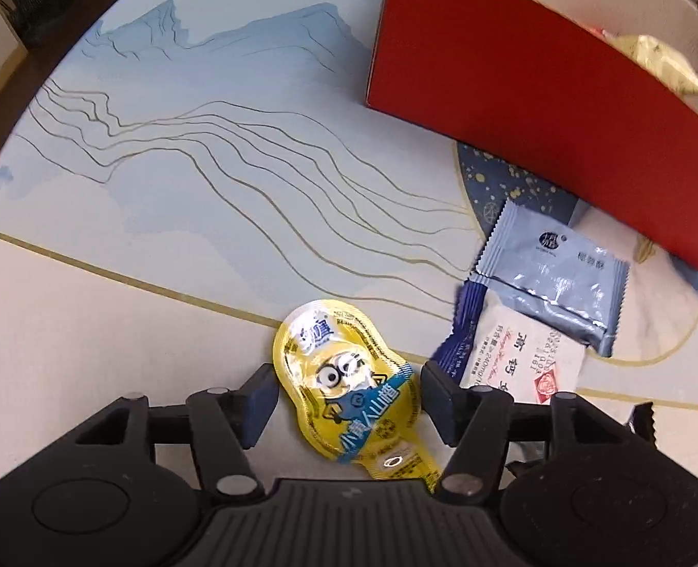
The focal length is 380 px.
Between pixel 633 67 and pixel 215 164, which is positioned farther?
pixel 215 164

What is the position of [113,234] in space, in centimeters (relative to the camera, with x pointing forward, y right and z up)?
(17.5, -12.5, 2.5)

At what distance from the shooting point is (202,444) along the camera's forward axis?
0.072 meters

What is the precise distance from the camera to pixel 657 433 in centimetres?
17.0

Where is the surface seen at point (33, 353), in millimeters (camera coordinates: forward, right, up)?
(153, -171, -38)

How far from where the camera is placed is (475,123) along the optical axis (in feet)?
0.611

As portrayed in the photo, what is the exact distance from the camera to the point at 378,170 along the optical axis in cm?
19.7

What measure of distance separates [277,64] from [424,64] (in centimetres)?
10.3

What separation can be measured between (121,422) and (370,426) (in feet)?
0.312

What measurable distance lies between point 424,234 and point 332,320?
68 mm

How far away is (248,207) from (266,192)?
0.041ft

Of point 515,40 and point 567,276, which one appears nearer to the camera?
point 515,40

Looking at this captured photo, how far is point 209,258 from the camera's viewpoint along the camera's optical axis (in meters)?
0.177

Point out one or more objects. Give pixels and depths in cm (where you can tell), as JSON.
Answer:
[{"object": "red cardboard box", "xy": [533, 102], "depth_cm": 15.3}, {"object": "yellow minion snack pouch", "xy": [349, 390], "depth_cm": 14.9}, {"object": "table", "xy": [148, 205], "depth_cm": 18.1}, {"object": "crinkly yellow wrapper", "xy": [668, 63]}, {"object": "light blue snack packet", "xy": [554, 276], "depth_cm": 17.3}]

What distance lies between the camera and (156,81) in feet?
0.668

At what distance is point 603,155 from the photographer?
160mm

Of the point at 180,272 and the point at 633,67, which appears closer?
the point at 633,67

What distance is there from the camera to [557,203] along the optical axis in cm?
20.3
